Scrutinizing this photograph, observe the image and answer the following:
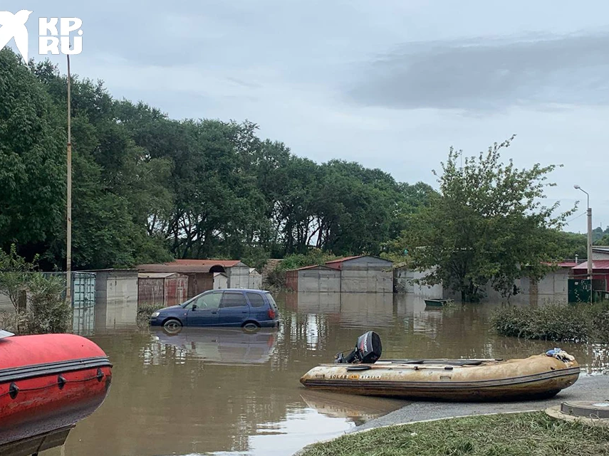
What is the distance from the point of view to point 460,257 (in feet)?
157

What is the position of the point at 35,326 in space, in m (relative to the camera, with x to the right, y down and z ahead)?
(-6.53, 2.39, 18.84)

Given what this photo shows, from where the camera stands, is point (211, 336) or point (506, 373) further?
point (211, 336)

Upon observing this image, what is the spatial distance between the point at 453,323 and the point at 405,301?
20565 millimetres

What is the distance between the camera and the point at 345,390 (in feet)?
42.8

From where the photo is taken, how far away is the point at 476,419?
9683 mm

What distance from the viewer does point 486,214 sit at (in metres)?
46.9

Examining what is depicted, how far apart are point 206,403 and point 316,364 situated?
5133 millimetres

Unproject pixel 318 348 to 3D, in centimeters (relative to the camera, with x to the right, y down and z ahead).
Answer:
(37, 314, 2024)

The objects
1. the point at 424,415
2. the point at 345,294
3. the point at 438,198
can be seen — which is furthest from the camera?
the point at 345,294

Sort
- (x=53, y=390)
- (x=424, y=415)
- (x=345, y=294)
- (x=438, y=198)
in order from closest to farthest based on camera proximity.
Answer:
1. (x=53, y=390)
2. (x=424, y=415)
3. (x=438, y=198)
4. (x=345, y=294)

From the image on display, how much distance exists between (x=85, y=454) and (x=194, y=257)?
220 feet

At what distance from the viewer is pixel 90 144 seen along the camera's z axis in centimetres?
4765

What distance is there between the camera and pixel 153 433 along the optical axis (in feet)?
32.9

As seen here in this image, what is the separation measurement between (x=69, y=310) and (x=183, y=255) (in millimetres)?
56147

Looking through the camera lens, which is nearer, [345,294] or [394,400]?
[394,400]

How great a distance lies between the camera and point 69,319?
2053cm

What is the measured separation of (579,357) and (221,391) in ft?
31.1

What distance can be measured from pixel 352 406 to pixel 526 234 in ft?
120

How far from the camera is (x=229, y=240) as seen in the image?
234 feet

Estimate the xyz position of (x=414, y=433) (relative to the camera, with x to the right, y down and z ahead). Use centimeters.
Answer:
(123, 232, 874)

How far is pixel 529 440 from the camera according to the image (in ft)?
26.3
